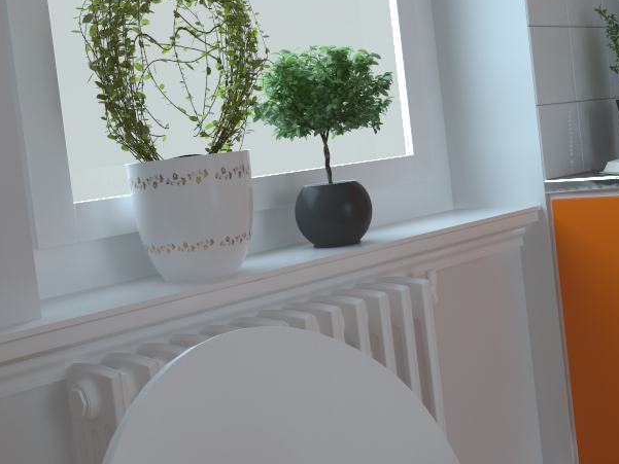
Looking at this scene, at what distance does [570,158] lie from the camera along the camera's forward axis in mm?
2248

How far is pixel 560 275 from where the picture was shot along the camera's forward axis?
2.17m

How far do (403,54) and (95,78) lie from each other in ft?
2.83

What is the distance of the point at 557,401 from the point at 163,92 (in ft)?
4.14

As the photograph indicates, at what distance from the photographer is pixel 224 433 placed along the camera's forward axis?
2.21 ft

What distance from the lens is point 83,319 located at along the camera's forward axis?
1.30 metres

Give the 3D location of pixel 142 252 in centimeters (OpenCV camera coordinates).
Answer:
(-31, 4, 168)

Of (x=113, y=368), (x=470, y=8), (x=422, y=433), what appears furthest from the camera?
(x=470, y=8)

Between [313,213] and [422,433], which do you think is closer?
[422,433]

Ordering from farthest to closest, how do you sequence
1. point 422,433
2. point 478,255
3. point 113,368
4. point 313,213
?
point 478,255 → point 313,213 → point 113,368 → point 422,433

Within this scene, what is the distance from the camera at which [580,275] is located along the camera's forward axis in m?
2.14

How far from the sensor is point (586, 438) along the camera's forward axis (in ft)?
7.20

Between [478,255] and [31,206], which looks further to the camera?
[478,255]

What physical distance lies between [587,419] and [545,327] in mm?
230

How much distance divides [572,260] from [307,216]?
0.72 metres

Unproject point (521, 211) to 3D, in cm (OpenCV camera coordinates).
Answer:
(49, -5, 213)

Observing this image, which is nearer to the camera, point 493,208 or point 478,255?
point 478,255

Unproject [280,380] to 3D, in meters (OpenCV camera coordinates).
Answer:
(-0.02, 0.12, 0.74)

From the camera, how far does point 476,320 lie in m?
2.10

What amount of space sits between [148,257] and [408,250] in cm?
52

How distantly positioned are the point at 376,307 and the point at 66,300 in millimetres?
551

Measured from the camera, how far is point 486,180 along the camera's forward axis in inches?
89.6

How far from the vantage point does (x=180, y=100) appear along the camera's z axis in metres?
1.73
